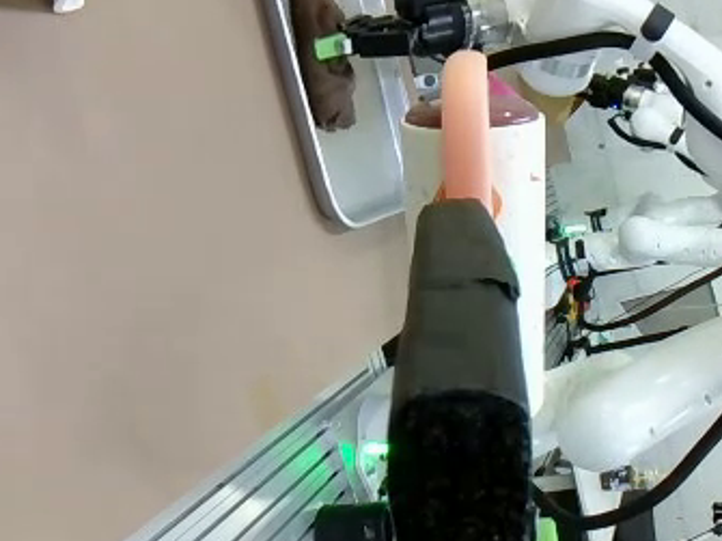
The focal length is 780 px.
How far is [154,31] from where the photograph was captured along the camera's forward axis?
23.99 inches

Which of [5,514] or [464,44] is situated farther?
[464,44]

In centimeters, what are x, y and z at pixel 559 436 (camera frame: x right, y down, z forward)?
(25.1, 20.9, 94.8)

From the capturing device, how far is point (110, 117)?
0.55m

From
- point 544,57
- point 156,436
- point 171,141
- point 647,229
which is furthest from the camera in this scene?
point 647,229

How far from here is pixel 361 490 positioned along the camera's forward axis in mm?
1017

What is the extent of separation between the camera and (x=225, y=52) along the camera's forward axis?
702 millimetres

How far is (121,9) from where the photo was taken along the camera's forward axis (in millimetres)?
575

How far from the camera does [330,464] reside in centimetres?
99.9

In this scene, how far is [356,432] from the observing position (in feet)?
3.53

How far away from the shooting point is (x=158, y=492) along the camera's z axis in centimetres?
50.5

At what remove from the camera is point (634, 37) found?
2.521ft

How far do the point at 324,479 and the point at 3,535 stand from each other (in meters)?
0.62

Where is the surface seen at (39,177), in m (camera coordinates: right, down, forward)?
(-0.206, -0.063, 0.473)

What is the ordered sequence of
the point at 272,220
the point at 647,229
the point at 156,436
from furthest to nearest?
the point at 647,229 > the point at 272,220 > the point at 156,436

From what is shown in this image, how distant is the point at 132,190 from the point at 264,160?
197 millimetres

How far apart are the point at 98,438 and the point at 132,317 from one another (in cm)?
9.2

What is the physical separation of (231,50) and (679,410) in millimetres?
651

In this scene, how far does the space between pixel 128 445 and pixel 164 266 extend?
14.1cm

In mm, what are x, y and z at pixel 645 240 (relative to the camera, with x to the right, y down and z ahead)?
(791, -98, 2082)

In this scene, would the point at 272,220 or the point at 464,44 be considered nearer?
the point at 272,220

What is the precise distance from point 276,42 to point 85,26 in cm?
29.3

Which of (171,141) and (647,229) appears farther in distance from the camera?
(647,229)
